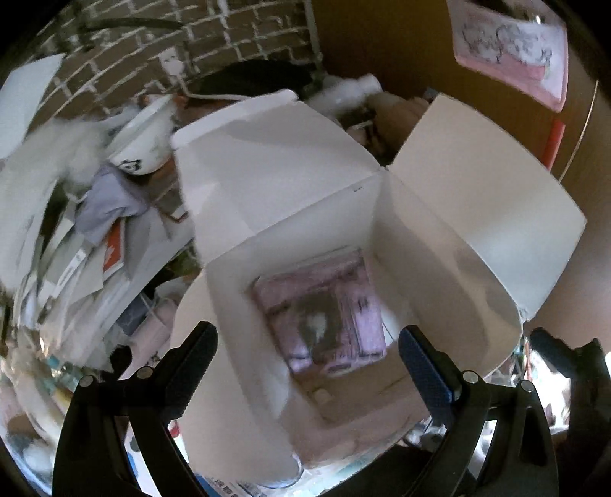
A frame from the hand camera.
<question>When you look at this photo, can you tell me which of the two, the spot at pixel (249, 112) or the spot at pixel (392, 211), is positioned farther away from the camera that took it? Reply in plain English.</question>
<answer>That would be the spot at pixel (249, 112).</answer>
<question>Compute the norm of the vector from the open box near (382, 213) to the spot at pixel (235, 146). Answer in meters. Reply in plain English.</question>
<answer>0.145 m or so.</answer>
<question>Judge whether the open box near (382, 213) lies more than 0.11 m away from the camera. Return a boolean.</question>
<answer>true</answer>
